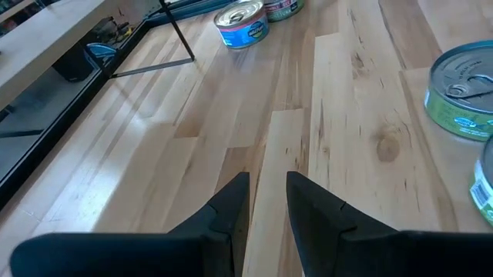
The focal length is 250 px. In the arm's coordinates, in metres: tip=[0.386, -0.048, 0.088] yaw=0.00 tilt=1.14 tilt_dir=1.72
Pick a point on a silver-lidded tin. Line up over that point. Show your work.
Silver-lidded tin: pixel (480, 188)
Where the gripper would land: (307, 258)
Error right in the picture ≈ 0.114 m
Error up in the picture ≈ 0.021 m
Picture right, in the arm's axes = (cos(yaw), sin(yaw)) = (cos(0.00), sin(0.00)) = (1.000, 0.000)
Picture up, in the arm's axes = (-sin(yaw), cos(yaw)) = (0.000, 1.000)
Move = error right × picture right + error up × picture up = 0.114 × (1.000, 0.000) + 0.021 × (0.000, 1.000) = (0.114, 0.021) m
New position = tip + move = (0.386, -0.048) + (0.114, 0.021) = (0.500, -0.027) m
Length of the move = √(0.114² + 0.021²) = 0.116 m
Lined up before moving (within 0.02 m)? 0.116 ≥ 0.02, so no
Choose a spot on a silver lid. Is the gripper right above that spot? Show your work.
Silver lid: pixel (461, 73)
Where the gripper would land: (307, 258)
Error right in the picture ≈ 0.148 m
Error up in the picture ≈ 0.113 m
Picture right, in the arm's axes = (cos(yaw), sin(yaw)) = (cos(0.00), sin(0.00)) = (1.000, 0.000)
Picture up, in the arm's axes = (-sin(yaw), cos(yaw)) = (0.000, 1.000)
Move = error right × picture right + error up × picture up = 0.148 × (1.000, 0.000) + 0.113 × (0.000, 1.000) = (0.148, 0.113) m
New position = tip + move = (0.386, -0.048) + (0.148, 0.113) = (0.534, 0.065) m
Length of the move = √(0.148² + 0.113²) = 0.186 m
Lined up (within 0.02 m)? 0.186 ≥ 0.02, so no
